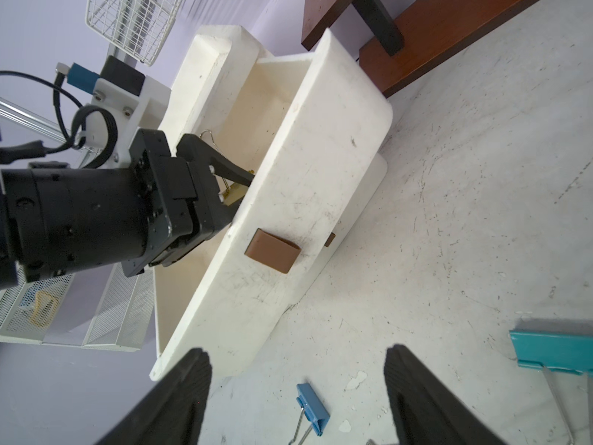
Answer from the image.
**How far do the arm's fingertips sit from the pulled-out drawer at pixel 312,165?**
About 11.4 cm from the pulled-out drawer at pixel 312,165.

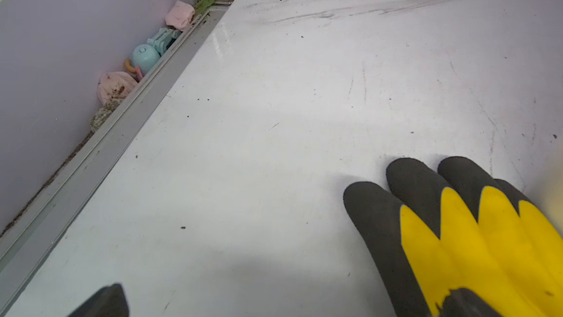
**How far do the arm's fingertips sit from the yellow-and-black work glove at pixel 512,252?**
About 11.7 cm from the yellow-and-black work glove at pixel 512,252.

